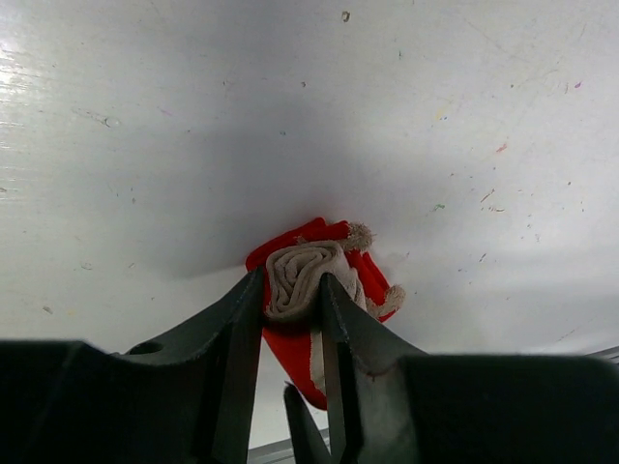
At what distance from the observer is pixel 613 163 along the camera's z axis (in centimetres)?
21.9

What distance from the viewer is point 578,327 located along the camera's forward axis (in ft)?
1.29

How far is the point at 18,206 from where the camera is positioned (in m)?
0.11

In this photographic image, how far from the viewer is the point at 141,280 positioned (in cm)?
14.4

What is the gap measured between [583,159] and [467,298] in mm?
107

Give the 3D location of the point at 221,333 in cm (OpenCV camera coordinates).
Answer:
(-2.0, 2.2, 8.5)

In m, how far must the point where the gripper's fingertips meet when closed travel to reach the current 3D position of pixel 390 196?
0.06

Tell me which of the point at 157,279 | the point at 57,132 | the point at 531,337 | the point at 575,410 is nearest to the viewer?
the point at 575,410

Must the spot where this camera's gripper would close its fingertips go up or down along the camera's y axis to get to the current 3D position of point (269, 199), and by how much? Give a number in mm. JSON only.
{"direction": "up", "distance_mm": 31}

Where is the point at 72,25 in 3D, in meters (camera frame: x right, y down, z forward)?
(-0.056, -0.050, 0.089)

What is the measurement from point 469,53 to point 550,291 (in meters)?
0.24

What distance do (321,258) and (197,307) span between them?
6.0 cm

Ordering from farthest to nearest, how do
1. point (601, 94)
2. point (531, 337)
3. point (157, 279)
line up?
point (531, 337) → point (601, 94) → point (157, 279)

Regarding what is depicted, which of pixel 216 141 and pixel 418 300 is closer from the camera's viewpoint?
pixel 216 141

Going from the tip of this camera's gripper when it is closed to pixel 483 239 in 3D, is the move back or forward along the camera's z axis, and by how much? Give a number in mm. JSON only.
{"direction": "forward", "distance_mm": 67}

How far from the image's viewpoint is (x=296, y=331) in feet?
0.46

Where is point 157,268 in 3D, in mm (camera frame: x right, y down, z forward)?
(-57, 13, 143)

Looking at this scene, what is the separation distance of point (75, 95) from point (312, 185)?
0.08m

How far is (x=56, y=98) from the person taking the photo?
97 millimetres

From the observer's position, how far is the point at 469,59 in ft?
0.45

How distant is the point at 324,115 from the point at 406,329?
0.555 feet

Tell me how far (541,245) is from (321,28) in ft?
0.70

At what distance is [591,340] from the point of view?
0.44 metres

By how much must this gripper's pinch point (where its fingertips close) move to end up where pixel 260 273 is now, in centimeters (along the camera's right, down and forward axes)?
(-1.2, -0.3, -0.9)

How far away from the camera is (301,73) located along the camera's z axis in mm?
118

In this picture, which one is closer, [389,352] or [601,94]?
[389,352]
